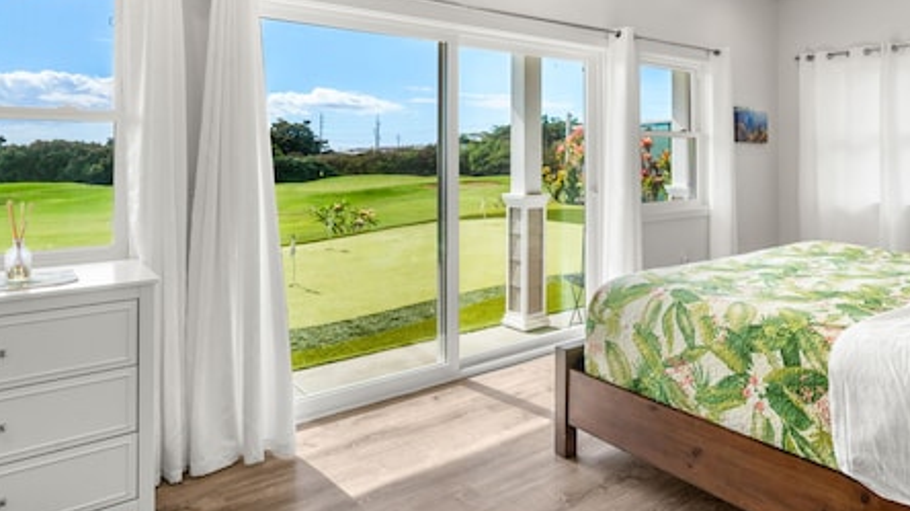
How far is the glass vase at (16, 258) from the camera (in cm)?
191.2
